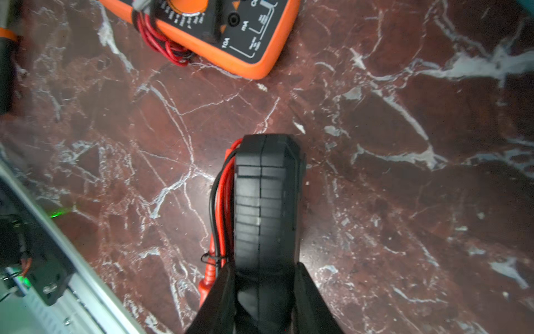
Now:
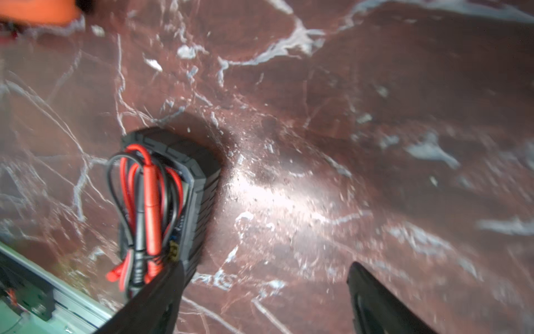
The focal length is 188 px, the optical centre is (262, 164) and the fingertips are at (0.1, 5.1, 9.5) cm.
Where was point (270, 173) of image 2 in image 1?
[367, 242]
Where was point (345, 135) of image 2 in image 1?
[442, 234]
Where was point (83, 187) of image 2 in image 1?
[174, 191]
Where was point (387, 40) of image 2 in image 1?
[492, 183]
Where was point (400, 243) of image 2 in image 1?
out of view
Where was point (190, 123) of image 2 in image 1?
[312, 179]
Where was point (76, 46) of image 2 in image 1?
[236, 90]
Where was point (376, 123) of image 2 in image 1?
[469, 235]
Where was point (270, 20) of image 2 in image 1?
[409, 137]
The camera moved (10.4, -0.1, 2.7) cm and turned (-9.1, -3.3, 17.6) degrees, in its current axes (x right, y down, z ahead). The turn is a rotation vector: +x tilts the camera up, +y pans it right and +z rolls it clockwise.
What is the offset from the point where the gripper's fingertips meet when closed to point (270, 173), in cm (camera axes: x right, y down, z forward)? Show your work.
Same point in image 1: (367, 242)
Lens distortion: small
Corrected for the turn = (367, 242) rotated by (9.1, 3.3, -17.6) degrees = (392, 175)
Disparity in x = 392 − 270 = 122 px
Pixels from centre = 392 − 262 = 130 px
Depth = (focal length × move right − pixels from centre × move ahead) ÷ disparity = (188 × 10.4 − 130 × 2.7) ÷ 122 = (1955.2 − 351) ÷ 122 = 1604.2 ÷ 122 = 13.1 cm
Right of the camera = (x − centre x) × depth ÷ focal length = (270 − 262) × 13.1 ÷ 188 = 0.6 cm
Down from the camera = (y − centre y) × depth ÷ focal length = (173 − 164) × 13.1 ÷ 188 = 0.6 cm
Offset = (right, down, depth) − fingertips = (0.6, 0.6, 13.1) − (0.1, 5.1, 9.5) = (0.5, -4.5, 3.6) cm
Between the fingers? no
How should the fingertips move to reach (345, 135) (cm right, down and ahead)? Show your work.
Same point in image 1: (442, 234)
Lens distortion: small
Corrected for the turn = (442, 234) rotated by (9.1, 3.3, -17.6) degrees = (468, 145)
Disparity in x = 468 − 345 = 123 px
Pixels from centre = 468 − 262 = 206 px
Depth = (focal length × move right − pixels from centre × move ahead) ÷ disparity = (188 × 10.4 − 206 × 2.7) ÷ 123 = (1955.2 − 556.2) ÷ 123 = 1399 ÷ 123 = 11.4 cm
Right of the camera = (x − centre x) × depth ÷ focal length = (345 − 262) × 11.4 ÷ 188 = 5.0 cm
Down from the camera = (y − centre y) × depth ÷ focal length = (135 − 164) × 11.4 ÷ 188 = -1.8 cm
Offset = (right, down, depth) − fingertips = (5.0, -1.8, 11.4) − (0.1, 5.1, 9.5) = (4.9, -6.9, 1.9) cm
Between the fingers? no
